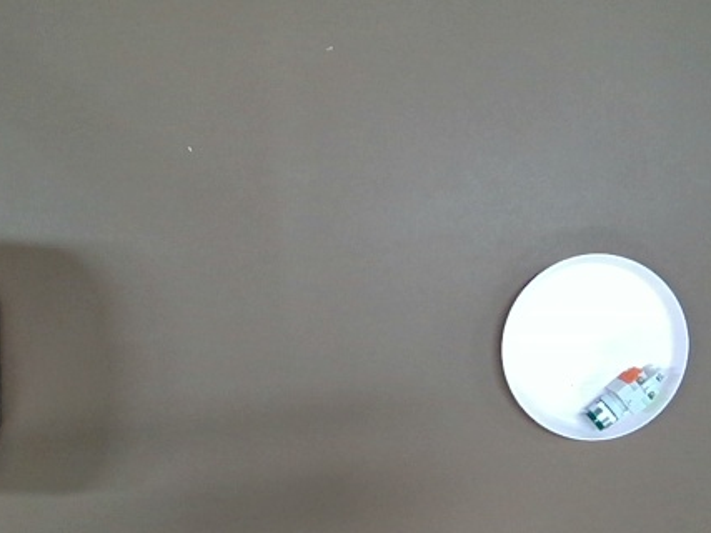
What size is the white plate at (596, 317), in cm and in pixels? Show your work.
Physical size ≈ 18.5 cm
Edge pixels: (502, 347), (688, 347)
Size in pixels = 688 − 502 = 186 px
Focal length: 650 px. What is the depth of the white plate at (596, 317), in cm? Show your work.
Depth = focal length × physical size ÷ size in pixels = 650 × 18.5 ÷ 186 = 64.7 cm
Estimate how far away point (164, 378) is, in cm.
65.6
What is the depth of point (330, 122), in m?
0.627
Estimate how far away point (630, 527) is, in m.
0.673
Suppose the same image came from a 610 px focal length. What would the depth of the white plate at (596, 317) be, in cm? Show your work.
Depth = focal length × physical size ÷ size in pixels = 610 × 18.5 ÷ 186 = 60.7 cm
